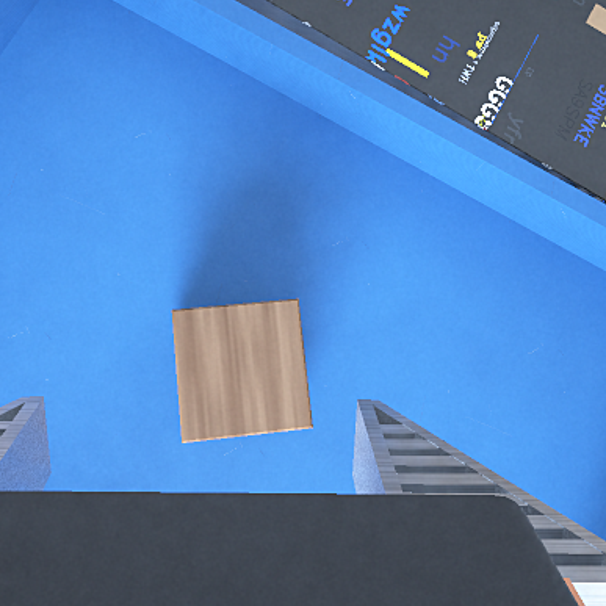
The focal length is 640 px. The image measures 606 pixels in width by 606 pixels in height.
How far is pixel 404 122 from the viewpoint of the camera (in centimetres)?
21.4

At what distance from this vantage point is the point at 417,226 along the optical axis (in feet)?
0.776

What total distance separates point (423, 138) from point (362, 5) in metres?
0.050

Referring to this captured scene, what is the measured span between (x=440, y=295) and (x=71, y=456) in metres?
0.138

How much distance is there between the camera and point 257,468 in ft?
0.710

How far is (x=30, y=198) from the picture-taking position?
8.37 inches

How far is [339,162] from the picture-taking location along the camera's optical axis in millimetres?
234

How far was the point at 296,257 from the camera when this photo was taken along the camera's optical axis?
22.7 centimetres

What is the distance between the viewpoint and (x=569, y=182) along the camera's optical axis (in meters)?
0.225

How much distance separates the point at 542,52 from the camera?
22.4 cm

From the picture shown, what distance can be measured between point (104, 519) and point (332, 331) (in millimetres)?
172

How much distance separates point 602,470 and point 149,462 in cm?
15.8

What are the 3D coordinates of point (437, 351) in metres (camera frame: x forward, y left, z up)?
(0.232, -0.048, -0.017)

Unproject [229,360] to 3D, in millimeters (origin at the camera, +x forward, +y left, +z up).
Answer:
(182, 21, -16)
